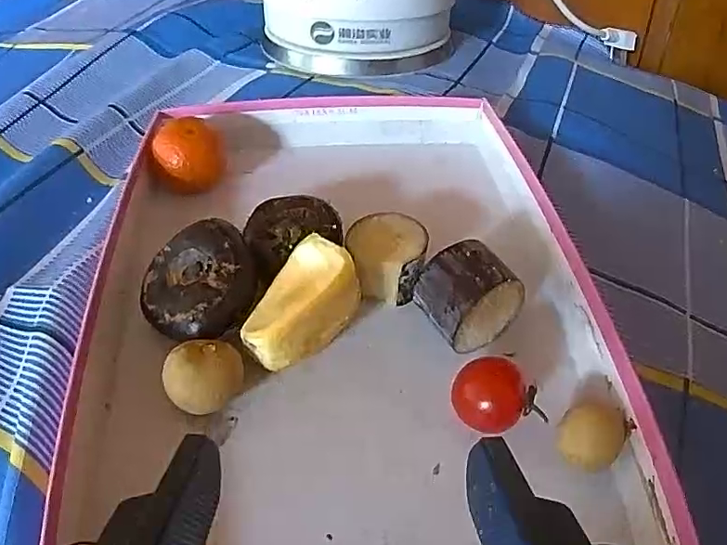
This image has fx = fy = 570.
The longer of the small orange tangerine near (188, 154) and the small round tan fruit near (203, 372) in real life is the small orange tangerine.
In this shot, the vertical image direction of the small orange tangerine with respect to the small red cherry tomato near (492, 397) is up.
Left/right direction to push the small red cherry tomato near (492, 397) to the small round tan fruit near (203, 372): left.
